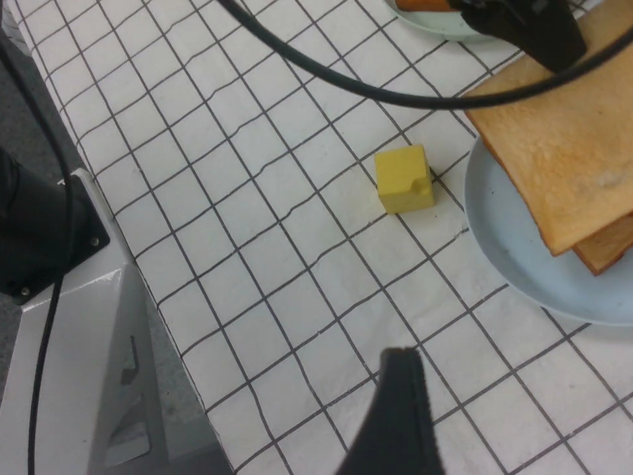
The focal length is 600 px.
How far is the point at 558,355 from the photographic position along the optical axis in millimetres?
376

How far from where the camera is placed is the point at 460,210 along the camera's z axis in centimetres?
43.0

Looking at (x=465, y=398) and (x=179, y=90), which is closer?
(x=465, y=398)

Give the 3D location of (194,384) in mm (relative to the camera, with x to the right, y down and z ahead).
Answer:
(-90, 109, 445)

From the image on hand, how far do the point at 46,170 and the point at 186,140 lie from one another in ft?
3.796

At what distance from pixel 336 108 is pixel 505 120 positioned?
0.532 ft

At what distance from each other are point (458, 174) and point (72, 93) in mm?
387

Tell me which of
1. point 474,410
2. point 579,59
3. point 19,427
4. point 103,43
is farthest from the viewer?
point 103,43

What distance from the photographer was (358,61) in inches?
19.91

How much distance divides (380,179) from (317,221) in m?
0.067

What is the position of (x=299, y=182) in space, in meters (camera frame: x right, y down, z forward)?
(-0.014, -0.044, 0.479)

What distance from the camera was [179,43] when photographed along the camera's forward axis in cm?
57.4

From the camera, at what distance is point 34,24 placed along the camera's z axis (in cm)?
64.7

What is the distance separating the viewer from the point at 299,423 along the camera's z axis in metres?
0.410

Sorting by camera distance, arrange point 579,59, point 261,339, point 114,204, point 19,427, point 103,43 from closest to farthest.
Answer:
point 579,59, point 261,339, point 19,427, point 114,204, point 103,43

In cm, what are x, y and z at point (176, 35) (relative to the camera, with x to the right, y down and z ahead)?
(-13.3, -19.2, 57.8)

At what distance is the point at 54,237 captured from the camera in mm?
481

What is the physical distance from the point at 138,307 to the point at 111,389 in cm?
6.8

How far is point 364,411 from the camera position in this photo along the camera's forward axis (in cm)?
40.1

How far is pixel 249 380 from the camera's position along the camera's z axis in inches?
17.01

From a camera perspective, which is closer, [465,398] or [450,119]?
[465,398]

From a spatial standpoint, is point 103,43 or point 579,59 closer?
point 579,59

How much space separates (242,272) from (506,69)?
0.781 ft
